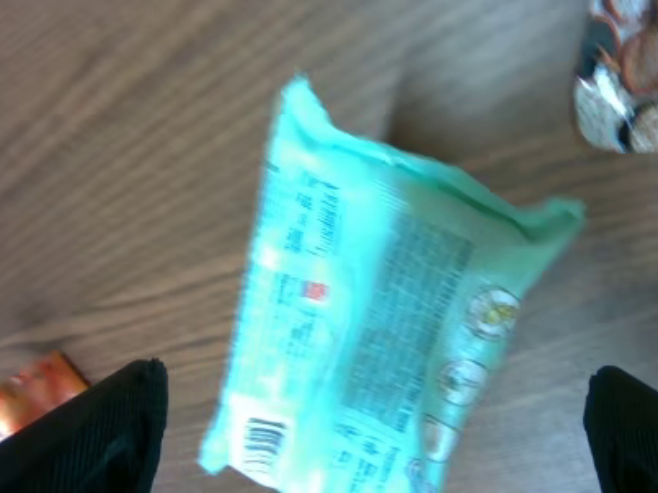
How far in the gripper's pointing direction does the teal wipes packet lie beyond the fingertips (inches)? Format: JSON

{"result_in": 1.6}

